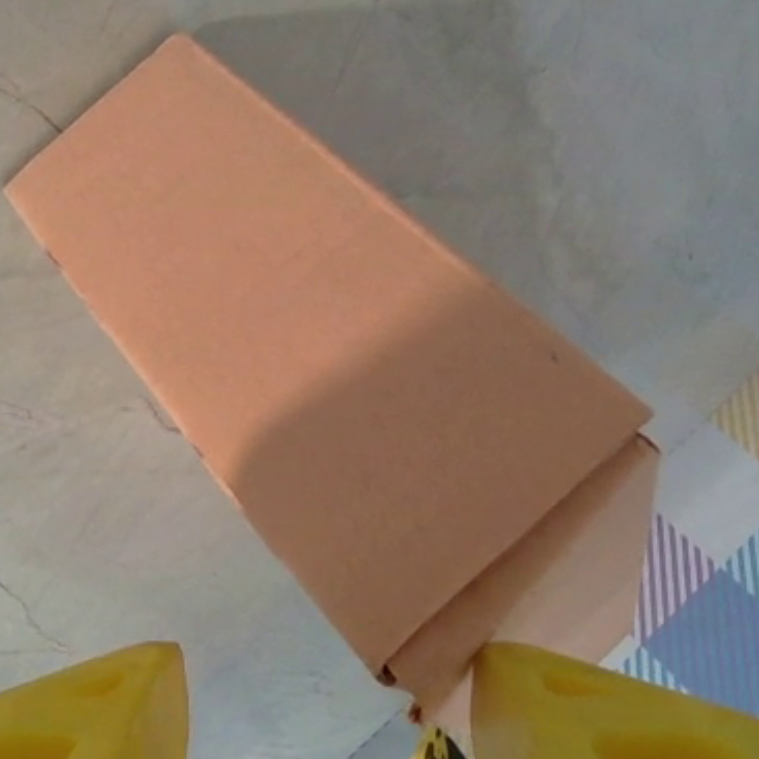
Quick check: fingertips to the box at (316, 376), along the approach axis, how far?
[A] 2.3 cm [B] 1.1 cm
[A]

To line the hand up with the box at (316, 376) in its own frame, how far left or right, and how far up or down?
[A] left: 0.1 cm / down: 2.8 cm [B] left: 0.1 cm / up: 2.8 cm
[B]

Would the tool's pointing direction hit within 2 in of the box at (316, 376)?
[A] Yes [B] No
[A]

